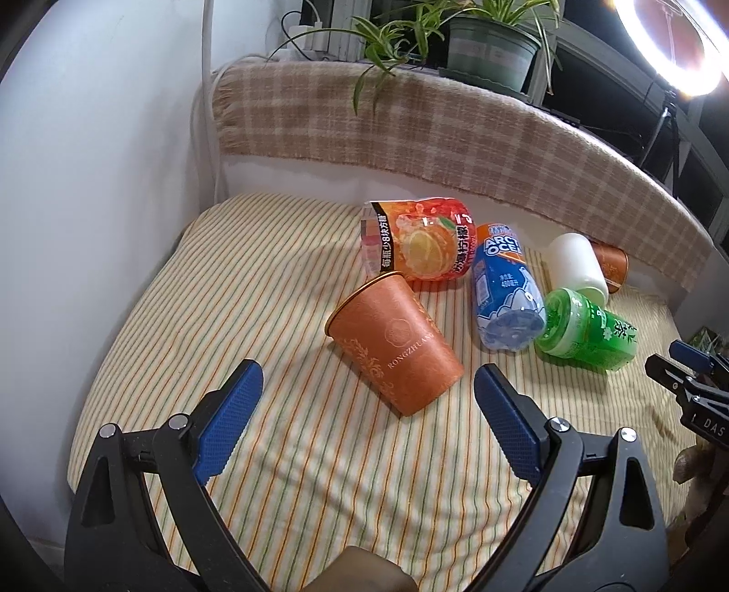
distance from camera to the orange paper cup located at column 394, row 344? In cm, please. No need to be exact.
17 centimeters
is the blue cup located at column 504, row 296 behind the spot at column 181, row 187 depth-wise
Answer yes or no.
no
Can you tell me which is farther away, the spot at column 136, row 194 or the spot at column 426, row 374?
the spot at column 136, row 194
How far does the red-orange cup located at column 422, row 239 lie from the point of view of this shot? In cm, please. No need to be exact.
23 centimeters
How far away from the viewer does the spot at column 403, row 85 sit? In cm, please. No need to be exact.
25 centimeters
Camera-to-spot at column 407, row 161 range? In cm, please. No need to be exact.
31 centimeters
